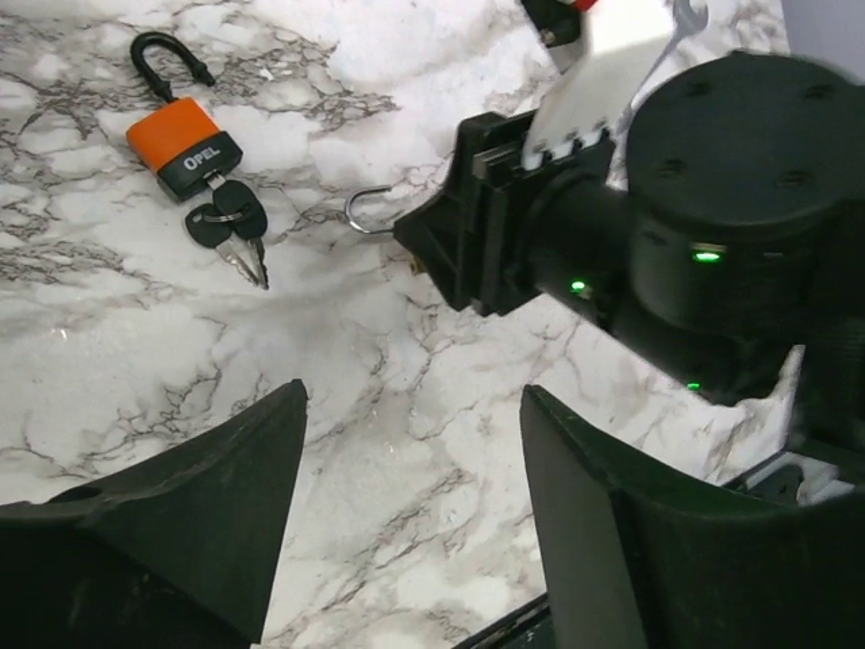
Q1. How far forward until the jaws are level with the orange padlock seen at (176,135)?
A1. roughly 179 mm

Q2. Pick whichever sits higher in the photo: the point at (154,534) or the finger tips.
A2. the finger tips

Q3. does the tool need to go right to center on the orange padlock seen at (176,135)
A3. no

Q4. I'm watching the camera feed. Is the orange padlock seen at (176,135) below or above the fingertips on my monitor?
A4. above

